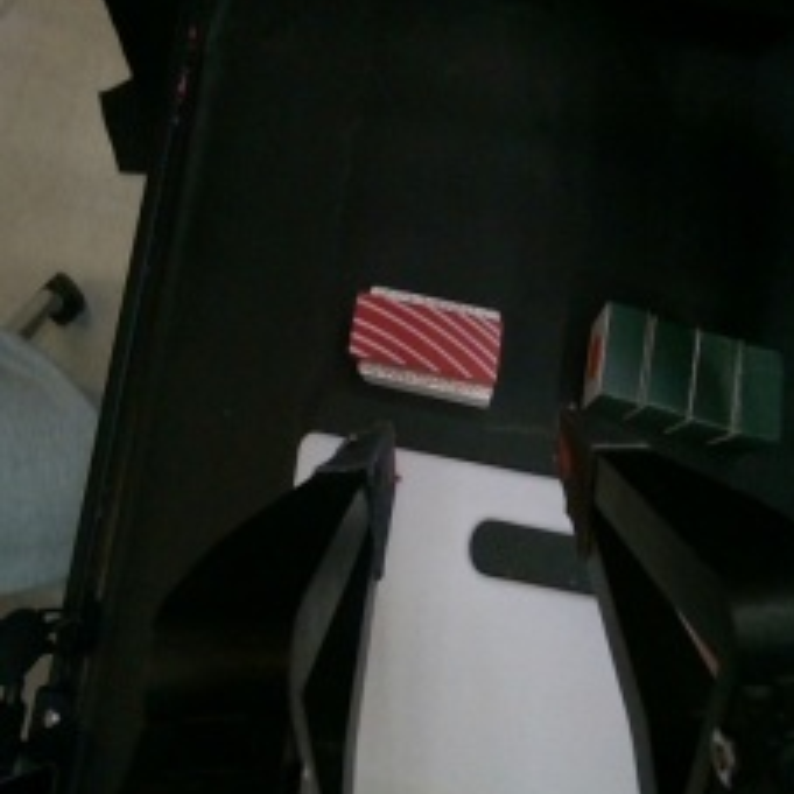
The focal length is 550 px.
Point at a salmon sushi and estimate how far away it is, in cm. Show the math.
Location: (431, 341)
Edge pixels: (352, 331), (496, 360)
Span in pixels = √((496 - 352)² + (360 - 331)²) = 147 px
Real span ≈ 7.5 cm
Depth = focal length · real span / span in pixels = 550 · 7.5 / 147 = 28.1 cm
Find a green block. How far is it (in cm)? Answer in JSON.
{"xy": [683, 376], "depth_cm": 27.1}
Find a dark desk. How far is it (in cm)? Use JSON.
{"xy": [250, 316], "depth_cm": 31.4}
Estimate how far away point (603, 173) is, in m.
0.333
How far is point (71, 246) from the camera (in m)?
1.050
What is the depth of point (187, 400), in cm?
30.5
